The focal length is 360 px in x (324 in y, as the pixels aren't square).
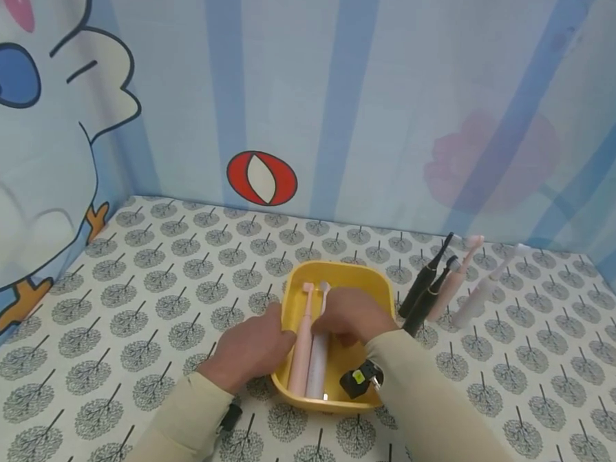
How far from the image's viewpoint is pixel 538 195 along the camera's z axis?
2.186 ft

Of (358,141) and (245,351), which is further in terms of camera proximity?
(358,141)

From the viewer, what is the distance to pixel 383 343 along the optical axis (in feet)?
1.253

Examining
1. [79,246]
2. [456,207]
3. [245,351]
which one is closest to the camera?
[245,351]

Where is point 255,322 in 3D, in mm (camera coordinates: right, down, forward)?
(-67, 130, 463)

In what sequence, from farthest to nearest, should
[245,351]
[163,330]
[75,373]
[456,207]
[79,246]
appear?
1. [456,207]
2. [79,246]
3. [163,330]
4. [75,373]
5. [245,351]

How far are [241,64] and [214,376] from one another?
0.489m

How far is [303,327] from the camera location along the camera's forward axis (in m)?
0.530

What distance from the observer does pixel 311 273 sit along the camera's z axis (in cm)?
60.8

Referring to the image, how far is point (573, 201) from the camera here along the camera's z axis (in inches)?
26.30

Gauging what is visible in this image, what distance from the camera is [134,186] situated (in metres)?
0.756

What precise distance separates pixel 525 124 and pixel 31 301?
0.822 meters

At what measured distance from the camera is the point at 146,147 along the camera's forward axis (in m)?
0.696

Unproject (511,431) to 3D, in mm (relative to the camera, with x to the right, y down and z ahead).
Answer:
(272, 297, 457)

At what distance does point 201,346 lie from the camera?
1.692 feet

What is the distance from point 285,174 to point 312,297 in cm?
27.1

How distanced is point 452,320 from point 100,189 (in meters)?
0.669

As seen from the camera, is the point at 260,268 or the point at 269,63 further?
the point at 260,268

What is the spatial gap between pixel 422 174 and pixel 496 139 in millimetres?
139

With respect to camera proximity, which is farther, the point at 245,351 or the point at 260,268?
the point at 260,268

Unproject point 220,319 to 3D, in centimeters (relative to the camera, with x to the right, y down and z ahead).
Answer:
(-13.3, 15.0, 55.2)

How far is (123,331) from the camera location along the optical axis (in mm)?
522

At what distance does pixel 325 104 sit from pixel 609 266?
0.680 m
